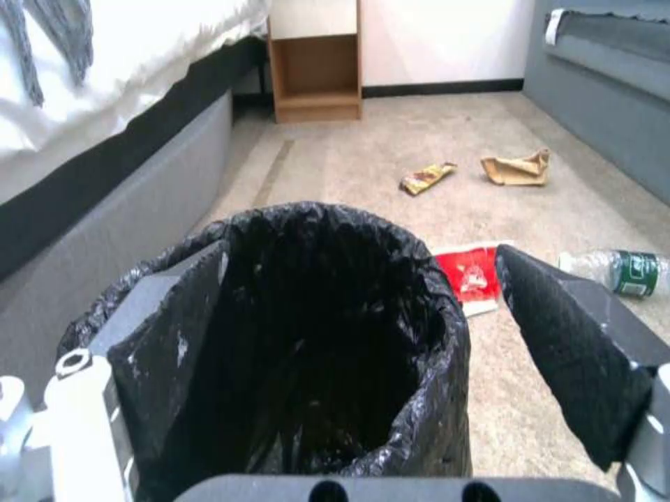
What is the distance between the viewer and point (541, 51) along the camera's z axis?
1.428 meters

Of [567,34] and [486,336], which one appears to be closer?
[486,336]

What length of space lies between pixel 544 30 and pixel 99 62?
1596 millimetres

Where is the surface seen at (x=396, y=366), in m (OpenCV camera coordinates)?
(0.057, 0.080, 0.327)

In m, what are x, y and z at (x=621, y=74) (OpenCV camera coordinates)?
(0.802, -0.381, 0.949)

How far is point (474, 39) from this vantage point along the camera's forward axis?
1650 millimetres

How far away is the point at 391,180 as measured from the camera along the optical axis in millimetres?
1062

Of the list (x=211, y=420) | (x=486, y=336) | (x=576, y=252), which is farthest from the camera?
(x=576, y=252)

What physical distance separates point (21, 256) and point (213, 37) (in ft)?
2.174

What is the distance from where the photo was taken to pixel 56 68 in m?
0.426

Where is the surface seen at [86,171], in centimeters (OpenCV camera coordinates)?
(-40.6, -10.2, 54.8)

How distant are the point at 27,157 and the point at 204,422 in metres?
0.328

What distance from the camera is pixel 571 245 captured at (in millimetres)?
759

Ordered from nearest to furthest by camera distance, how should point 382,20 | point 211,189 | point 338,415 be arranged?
1. point 338,415
2. point 211,189
3. point 382,20

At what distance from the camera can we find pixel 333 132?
1415 millimetres

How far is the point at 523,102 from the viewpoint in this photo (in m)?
1.572

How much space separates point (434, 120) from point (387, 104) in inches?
11.98

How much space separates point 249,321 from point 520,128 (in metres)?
1.315

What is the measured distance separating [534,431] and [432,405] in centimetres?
36.2

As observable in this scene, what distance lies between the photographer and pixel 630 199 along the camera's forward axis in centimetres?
88.8

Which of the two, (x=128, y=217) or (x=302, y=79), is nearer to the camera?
(x=128, y=217)

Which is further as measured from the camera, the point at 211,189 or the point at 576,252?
the point at 211,189

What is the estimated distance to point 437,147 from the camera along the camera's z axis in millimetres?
1231
